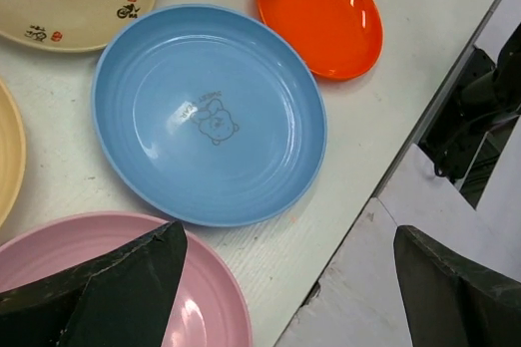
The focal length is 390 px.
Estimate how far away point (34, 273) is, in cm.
26.5
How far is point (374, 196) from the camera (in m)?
0.419
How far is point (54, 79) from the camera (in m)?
0.302
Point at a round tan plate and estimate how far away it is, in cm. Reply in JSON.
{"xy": [6, 126], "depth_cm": 27.0}
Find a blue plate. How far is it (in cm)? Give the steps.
Position in the image: (208, 110)
Endpoints: (93, 115), (324, 115)
Span in the image = 324 − 93 = 231 px
True span ≈ 19.7 cm
Depth = focal length × true span ÷ span in the image = 390 × 19.7 ÷ 231 = 33.3 cm
